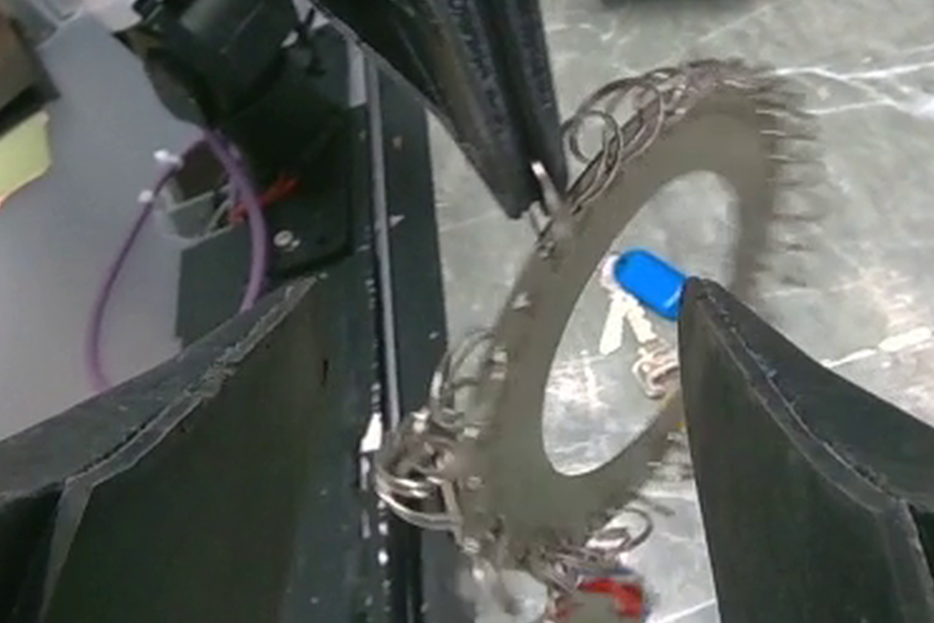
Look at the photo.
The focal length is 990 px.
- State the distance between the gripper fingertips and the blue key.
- 326 mm
